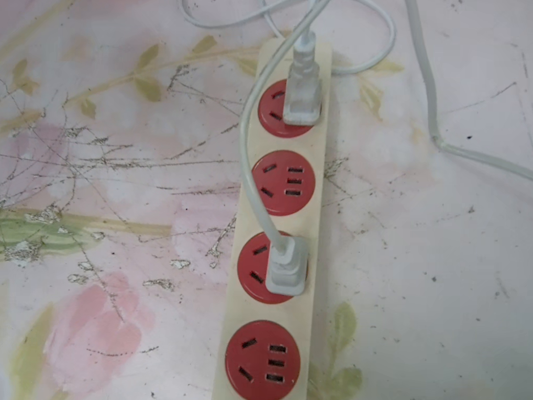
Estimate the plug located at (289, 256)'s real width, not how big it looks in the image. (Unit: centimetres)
1.8 cm
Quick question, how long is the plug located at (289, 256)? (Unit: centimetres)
2.9 cm
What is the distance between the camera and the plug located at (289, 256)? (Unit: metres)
0.159 m
